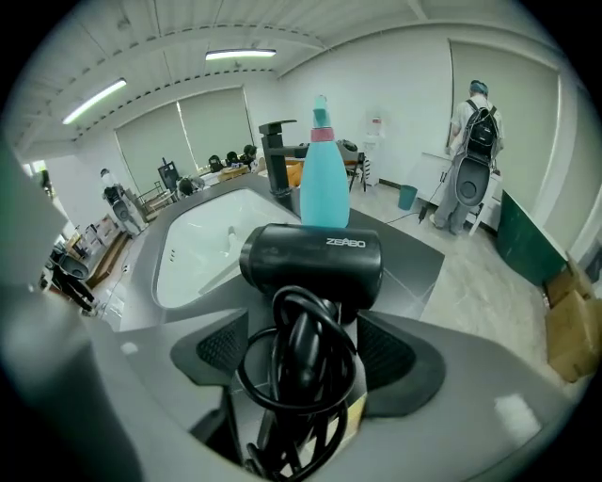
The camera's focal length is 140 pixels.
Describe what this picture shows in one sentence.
A wide-angle view from a gripper shows a black hair dryer with a bundled cord and a light blue bottle beside a white sink with a black faucet, in a bright room where people wearing backpack-like gear stand in the background.
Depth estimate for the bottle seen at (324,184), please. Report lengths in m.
roughly 0.19 m
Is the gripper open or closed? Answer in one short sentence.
The gripper is open.
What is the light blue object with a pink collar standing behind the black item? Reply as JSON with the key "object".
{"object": "spray bottle"}
